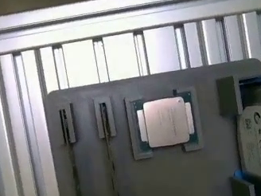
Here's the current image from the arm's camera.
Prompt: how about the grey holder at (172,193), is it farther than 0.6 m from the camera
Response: no

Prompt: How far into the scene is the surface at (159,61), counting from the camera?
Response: 0.312 m

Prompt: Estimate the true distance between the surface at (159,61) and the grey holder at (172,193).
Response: 0.127 m

